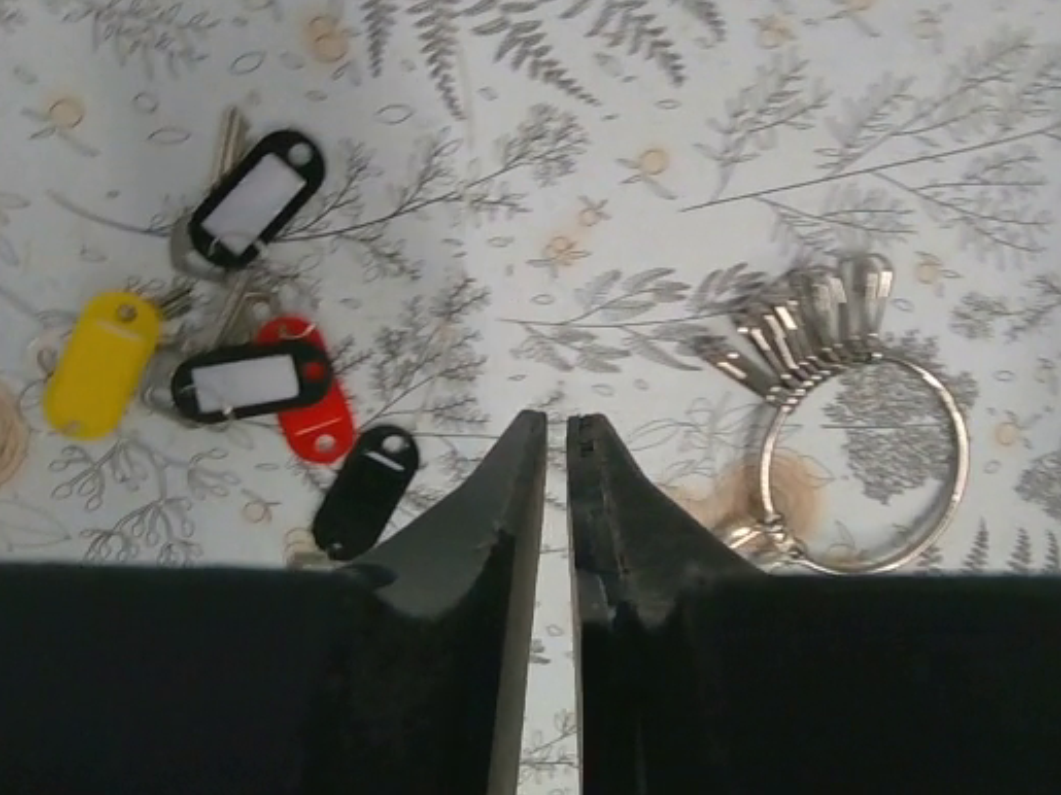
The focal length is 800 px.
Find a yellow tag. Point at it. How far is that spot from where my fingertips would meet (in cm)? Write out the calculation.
Where the fingertips would meet: pixel (551, 432), depth ≈ 14.9 cm
Yellow tag: pixel (116, 336), depth ≈ 23.8 cm
Ahead = object depth - fingertip depth = 23.8 - 14.9 = 8.9 cm
Right of the fingertips ≈ -13.2 cm
Down from the fingertips ≈ -1.7 cm
Distance = √(ahead² + right² + down²) = √(8.9² + (-13.2)² + (-1.7)²) = 16.0 cm
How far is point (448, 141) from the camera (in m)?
0.249
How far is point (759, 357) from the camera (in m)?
0.277
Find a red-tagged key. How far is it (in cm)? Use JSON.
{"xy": [322, 429], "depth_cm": 25.4}
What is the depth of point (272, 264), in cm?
24.6
